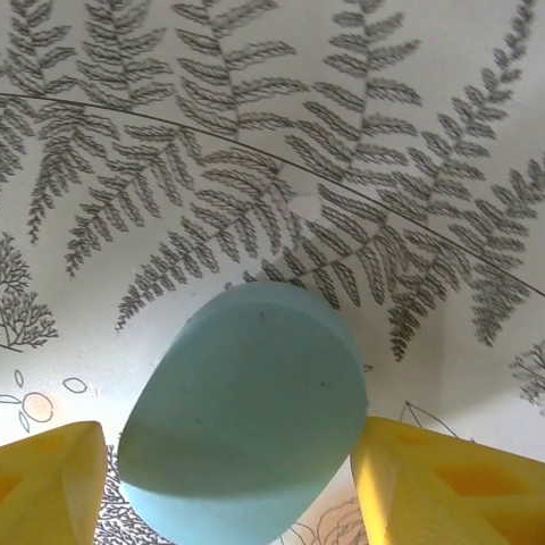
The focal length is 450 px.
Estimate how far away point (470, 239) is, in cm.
9.5
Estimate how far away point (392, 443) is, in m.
0.08
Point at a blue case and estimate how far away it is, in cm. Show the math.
Location: (250, 414)
Edges: (159, 364), (331, 477)
Span in the image = √((331 - 159)² + (477 - 364)²) = 206 px
Real span ≈ 4.2 cm
Distance = focal length × real span / span in the image = 450 × 4.2 / 206 = 9.2 cm
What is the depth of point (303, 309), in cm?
8.7
